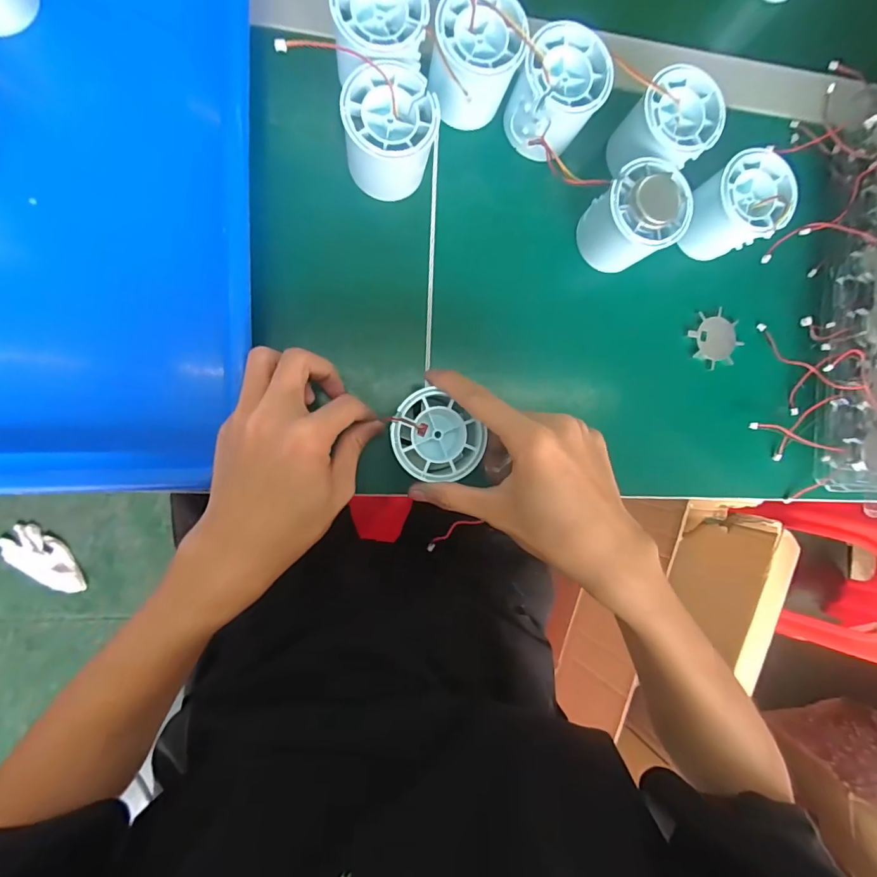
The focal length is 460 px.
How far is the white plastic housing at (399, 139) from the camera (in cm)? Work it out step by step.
Endpoints: (389, 61), (389, 202)
True size: about 8.9 cm
Size in pixels = 202 - 61 = 141 px
Distance = focal length * true size / size in pixels = 460 * 8.9 / 141 = 29.0 cm
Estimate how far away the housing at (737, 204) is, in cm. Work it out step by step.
Endpoints: (685, 255), (789, 165)
True size: about 9.8 cm
Size in pixels = sqrt((789 - 685)^2 + (255 - 165)^2) = 138 px
Distance = focal length * true size / size in pixels = 460 * 9.8 / 138 = 32.7 cm
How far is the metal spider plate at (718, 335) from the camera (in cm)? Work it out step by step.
Endpoints: (698, 313), (714, 369)
True size: about 4.5 cm
Size in pixels = sqrt((714 - 698)^2 + (369 - 313)^2) = 58 px
Distance = focal length * true size / size in pixels = 460 * 4.5 / 58 = 35.7 cm
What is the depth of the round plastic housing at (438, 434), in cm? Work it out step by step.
Endpoints: (397, 408), (473, 472)
True size: about 6.0 cm
Size in pixels = sqrt((473 - 397)^2 + (472 - 408)^2) = 99 px
Distance = focal length * true size / size in pixels = 460 * 6.0 / 99 = 27.9 cm
